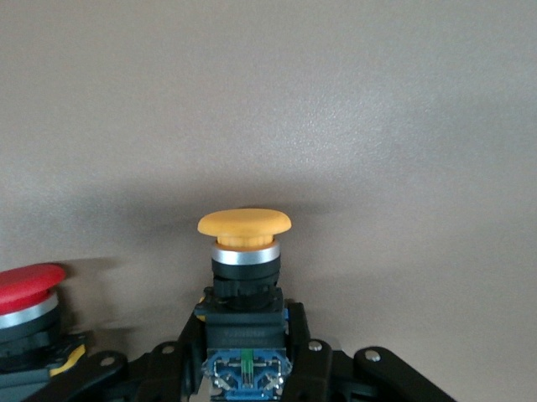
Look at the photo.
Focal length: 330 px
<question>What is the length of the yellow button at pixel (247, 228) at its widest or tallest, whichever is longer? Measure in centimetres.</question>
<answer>About 3.9 cm</answer>
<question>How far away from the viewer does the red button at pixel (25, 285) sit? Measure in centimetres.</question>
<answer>About 13.6 cm</answer>
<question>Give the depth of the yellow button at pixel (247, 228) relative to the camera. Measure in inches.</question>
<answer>About 5.1 in</answer>
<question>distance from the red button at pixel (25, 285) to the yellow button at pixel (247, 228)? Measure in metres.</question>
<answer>About 0.098 m</answer>
